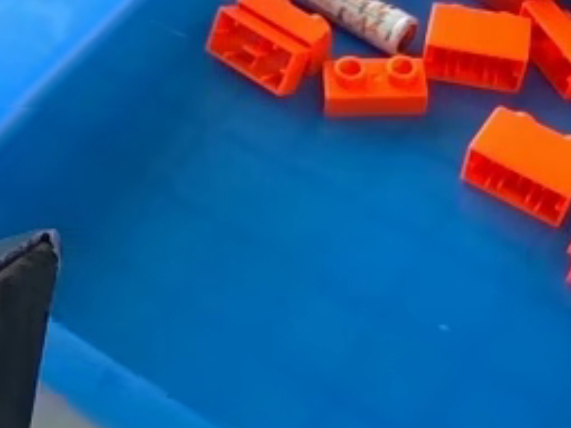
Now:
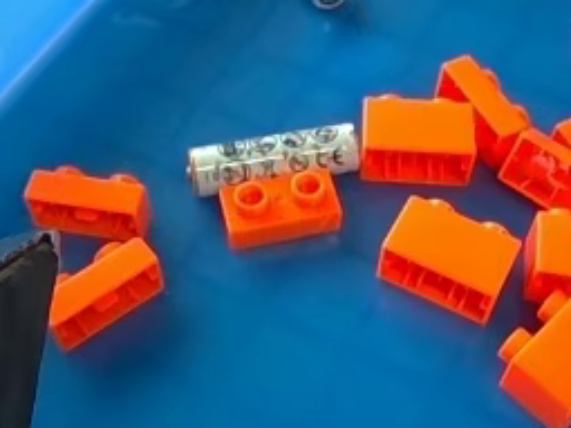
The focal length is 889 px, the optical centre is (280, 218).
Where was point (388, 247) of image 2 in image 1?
[474, 148]
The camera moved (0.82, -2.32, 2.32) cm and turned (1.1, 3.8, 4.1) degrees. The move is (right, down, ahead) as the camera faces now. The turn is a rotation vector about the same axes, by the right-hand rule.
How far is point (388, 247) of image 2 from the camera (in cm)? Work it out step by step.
Same point in image 1: (474, 148)
Lens distortion: small
Without the rotation = (474, 148) rotated by (-1.1, -3.8, -4.1) degrees = (408, 154)
Disparity in y = 154 − 247 = -93 px
Pixels from centre = 154 − 218 = -64 px
Depth = (focal length × move down − pixels from centre × move ahead) ÷ disparity = (889 × (-2.32) − (-64) × 2.32) ÷ (-93) = (-2062.48 − (-148.48)) ÷ (-93) = -1914 ÷ (-93) = 20.6 cm
